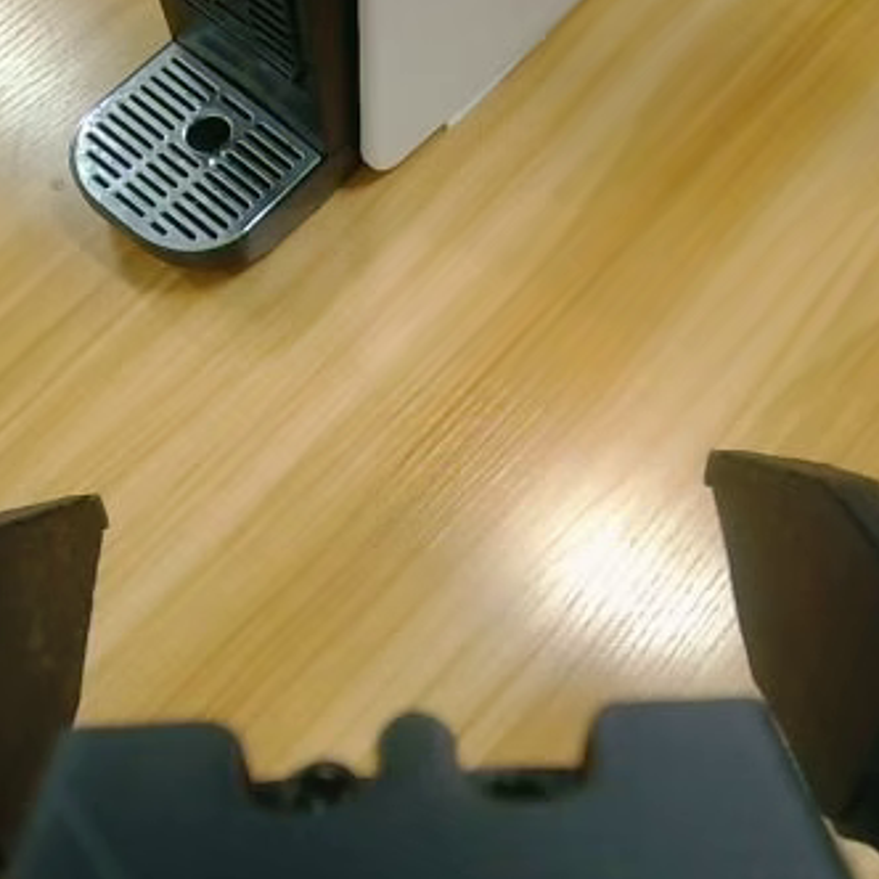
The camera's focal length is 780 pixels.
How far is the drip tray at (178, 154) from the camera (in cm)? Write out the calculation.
Actual size: about 8.2 cm
Edges: (107, 102), (264, 223)
Size in pixels = sqrt((264 - 107)^2 + (223 - 102)^2) = 198 px
Depth = focal length * actual size / size in pixels = 780 * 8.2 / 198 = 32.3 cm
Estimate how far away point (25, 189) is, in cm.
33.3
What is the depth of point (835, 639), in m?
0.09
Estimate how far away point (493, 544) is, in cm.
30.8
